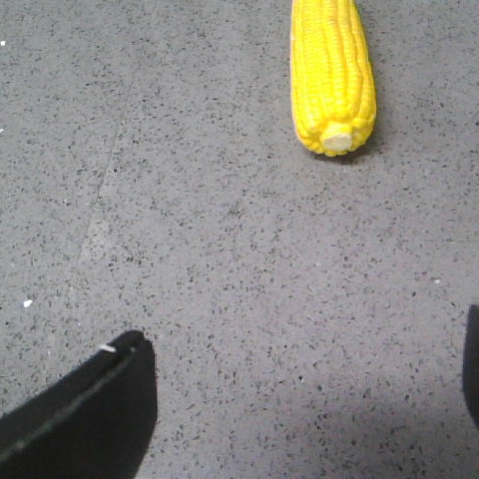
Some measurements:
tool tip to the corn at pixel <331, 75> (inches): 8.2
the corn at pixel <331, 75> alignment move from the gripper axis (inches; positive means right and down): (0.5, -2.1)
